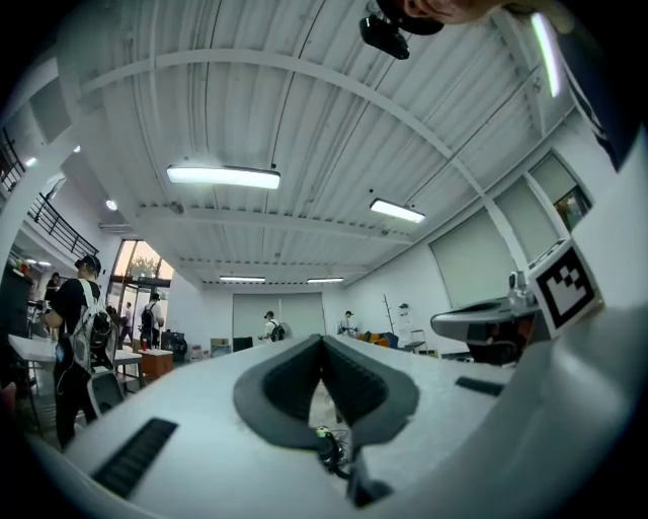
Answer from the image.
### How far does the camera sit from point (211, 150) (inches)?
About 47.7 in

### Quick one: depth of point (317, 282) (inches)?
About 203.2 in

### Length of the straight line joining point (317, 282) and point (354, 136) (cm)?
About 436.3 cm

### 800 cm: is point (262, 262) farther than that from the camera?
No

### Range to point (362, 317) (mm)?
About 5295 mm

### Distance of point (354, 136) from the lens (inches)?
About 54.1 in

